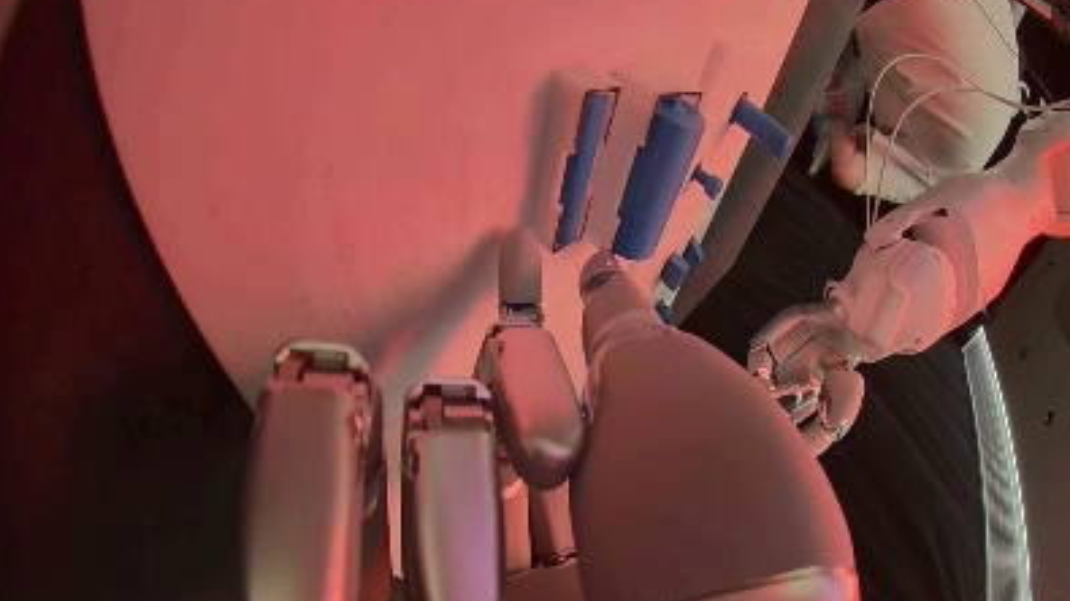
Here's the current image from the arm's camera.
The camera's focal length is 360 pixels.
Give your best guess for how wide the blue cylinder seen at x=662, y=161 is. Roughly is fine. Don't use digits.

Two centimetres.

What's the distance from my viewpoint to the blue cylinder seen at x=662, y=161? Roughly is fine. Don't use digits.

Thirteen centimetres.

